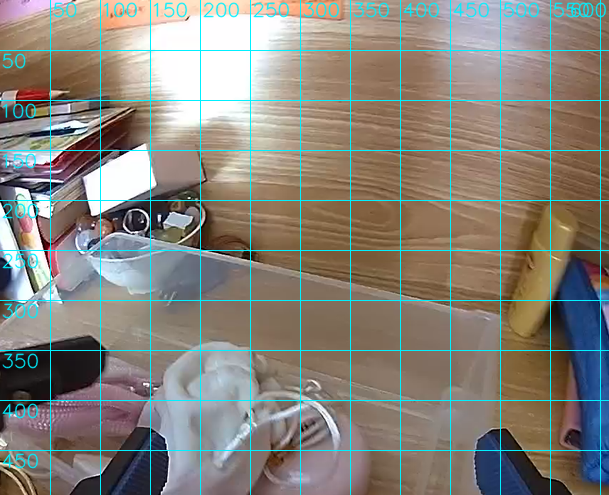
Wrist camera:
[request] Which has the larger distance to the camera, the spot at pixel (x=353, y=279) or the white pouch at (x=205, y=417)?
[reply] The spot at pixel (x=353, y=279).
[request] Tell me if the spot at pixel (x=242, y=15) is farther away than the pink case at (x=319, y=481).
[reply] Yep.
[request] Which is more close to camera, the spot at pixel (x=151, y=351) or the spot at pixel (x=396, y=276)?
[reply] The spot at pixel (x=151, y=351).
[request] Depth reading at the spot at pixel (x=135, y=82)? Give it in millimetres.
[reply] 348 mm.
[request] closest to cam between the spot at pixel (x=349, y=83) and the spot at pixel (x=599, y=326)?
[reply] The spot at pixel (x=599, y=326).
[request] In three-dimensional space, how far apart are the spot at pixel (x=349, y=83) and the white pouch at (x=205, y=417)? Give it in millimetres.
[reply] 254 mm.
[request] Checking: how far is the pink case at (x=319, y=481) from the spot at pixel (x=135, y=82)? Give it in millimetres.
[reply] 342 mm.
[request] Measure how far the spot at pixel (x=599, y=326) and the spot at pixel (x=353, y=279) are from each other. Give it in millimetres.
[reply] 209 mm.
